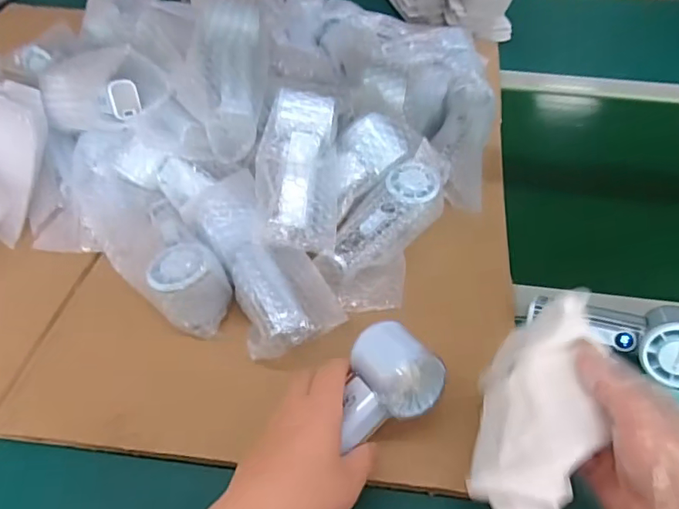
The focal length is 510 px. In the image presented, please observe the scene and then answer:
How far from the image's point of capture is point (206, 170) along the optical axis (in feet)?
1.818

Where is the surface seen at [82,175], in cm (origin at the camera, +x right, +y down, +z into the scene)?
(-27.9, -8.7, 58.6)

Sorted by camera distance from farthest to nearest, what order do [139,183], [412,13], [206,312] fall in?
[412,13] > [139,183] > [206,312]

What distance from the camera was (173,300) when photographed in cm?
45.8

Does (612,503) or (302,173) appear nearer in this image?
(612,503)

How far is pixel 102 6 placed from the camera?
688 millimetres

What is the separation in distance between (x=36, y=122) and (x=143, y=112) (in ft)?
0.379

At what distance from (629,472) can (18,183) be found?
0.605 metres

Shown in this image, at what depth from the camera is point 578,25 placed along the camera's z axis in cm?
122.5

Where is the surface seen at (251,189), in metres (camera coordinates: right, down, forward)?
(-0.090, -0.067, 0.534)

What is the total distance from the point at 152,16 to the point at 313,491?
20.89 inches

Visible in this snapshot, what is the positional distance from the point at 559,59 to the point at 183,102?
110.6cm

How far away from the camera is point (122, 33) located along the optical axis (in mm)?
634

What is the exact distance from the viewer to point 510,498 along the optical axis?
1.009 ft

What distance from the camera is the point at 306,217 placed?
18.94 inches

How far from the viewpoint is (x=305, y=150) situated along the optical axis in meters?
0.518

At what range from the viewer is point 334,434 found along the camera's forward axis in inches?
13.52

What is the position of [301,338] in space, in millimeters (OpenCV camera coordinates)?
(-31, 71, 435)

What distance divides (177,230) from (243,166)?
0.330 ft

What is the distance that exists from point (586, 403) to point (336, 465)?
0.165 metres

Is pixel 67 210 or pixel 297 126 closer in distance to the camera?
pixel 297 126

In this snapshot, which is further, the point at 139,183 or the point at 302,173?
the point at 139,183

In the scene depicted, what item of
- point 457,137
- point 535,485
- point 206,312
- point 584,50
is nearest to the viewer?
point 535,485
